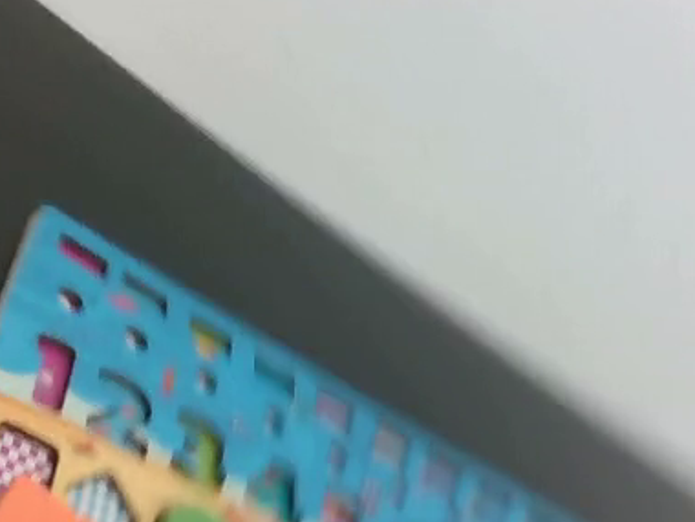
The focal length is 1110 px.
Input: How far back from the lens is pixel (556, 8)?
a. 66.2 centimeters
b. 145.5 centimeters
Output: a
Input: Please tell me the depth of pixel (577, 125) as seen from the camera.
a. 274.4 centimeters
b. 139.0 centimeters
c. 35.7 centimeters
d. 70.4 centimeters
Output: d
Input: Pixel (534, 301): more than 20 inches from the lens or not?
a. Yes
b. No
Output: a
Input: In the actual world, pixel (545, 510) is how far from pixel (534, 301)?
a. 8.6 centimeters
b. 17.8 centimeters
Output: b
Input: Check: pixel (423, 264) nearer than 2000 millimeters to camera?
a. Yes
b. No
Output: a
